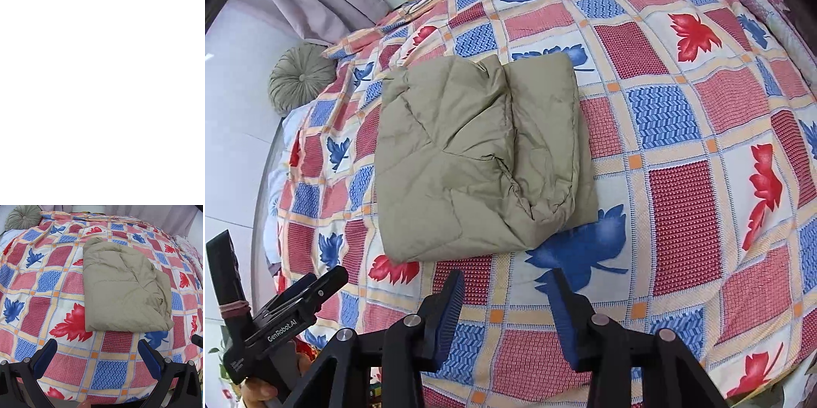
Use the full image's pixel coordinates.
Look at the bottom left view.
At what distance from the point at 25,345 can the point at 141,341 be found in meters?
0.342

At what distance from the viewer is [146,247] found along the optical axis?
496 mm

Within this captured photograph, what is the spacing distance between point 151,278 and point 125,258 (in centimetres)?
10.1

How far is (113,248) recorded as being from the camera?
0.276 m

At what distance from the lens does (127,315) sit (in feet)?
0.716

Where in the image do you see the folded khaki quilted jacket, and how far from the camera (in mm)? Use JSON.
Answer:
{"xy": [121, 289], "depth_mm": 241}

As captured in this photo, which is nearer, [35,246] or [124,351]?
[124,351]

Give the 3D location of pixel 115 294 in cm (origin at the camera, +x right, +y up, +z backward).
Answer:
(3.6, 3.0, -23.7)

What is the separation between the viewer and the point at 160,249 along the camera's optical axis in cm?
52.0

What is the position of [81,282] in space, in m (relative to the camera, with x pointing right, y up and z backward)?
(-0.074, 0.090, -0.343)

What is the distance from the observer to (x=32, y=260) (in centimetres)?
35.3

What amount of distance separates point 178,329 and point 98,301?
1.285ft

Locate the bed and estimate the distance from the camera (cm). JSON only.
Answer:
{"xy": [68, 367], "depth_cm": 23.2}

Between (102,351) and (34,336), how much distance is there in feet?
0.725

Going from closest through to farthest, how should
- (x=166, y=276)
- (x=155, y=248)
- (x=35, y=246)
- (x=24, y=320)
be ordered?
(x=24, y=320) → (x=166, y=276) → (x=35, y=246) → (x=155, y=248)

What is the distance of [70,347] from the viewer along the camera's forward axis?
0.260 metres

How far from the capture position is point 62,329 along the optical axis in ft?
0.902

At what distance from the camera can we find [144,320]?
215mm

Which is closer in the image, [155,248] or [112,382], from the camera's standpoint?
[112,382]

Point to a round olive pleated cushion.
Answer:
(22, 218)

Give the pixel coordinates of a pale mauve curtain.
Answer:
[166, 217]
